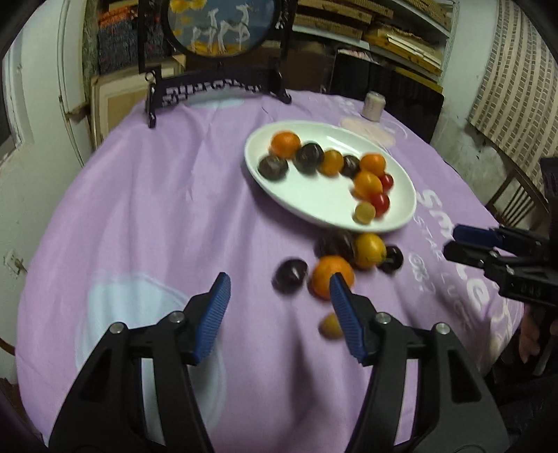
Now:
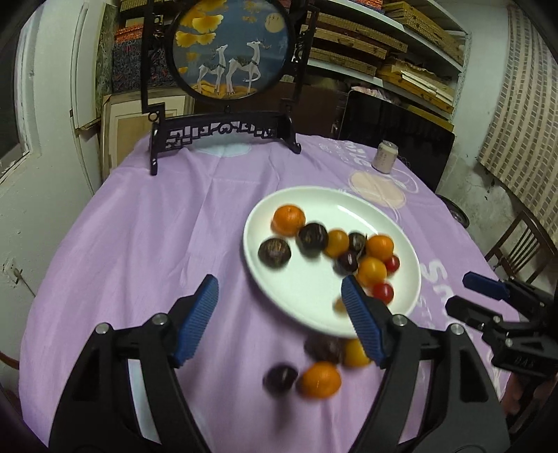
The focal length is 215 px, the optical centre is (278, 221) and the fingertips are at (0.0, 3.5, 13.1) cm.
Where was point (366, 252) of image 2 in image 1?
[360, 168]
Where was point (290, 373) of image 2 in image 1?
[300, 268]
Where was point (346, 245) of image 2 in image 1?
[341, 163]
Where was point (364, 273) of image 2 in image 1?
[361, 183]
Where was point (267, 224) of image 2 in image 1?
[265, 147]
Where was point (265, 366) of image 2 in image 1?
[274, 263]
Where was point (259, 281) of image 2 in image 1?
[263, 184]
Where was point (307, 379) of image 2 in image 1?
[319, 281]
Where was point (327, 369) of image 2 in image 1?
[338, 263]
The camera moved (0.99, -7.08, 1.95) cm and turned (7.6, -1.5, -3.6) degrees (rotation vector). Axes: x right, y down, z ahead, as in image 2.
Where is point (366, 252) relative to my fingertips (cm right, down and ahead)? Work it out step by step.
Match in image 1: (360, 168)
Lens distortion: too large to triangulate
Depth by eye: about 27.2 cm
Right of the camera: about 11.8 cm
Down from the camera: about 4.2 cm
Offset = (right, down, depth) - fingertips = (11.8, 4.2, 27.2) - (0.0, 3.5, 13.1) = (11.8, 0.7, 14.1) cm
Between the fingers? no
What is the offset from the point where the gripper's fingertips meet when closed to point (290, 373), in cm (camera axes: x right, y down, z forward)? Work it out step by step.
Match in image 1: (300, 268)
Lens distortion: too large to triangulate
Depth by eye: about 15.2 cm
Right of the camera: about 1.0 cm
Down from the camera: about 13.3 cm
Offset = (right, down, depth) - fingertips = (1.0, 13.3, 15.2) - (0.0, 3.5, 13.1) = (1.0, 9.8, 2.1) cm
Between the fingers? no
